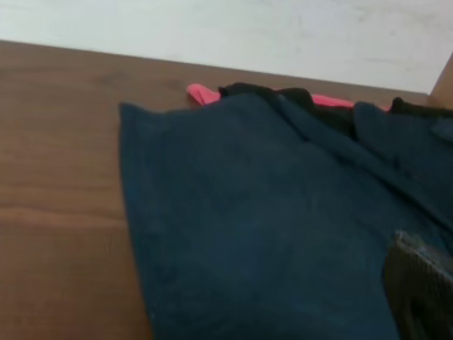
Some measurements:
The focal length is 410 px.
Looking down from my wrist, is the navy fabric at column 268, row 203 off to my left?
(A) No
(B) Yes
A
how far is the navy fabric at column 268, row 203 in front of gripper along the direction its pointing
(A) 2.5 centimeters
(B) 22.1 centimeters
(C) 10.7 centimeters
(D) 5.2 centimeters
B
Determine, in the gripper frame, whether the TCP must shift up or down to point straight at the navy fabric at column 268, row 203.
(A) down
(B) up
A
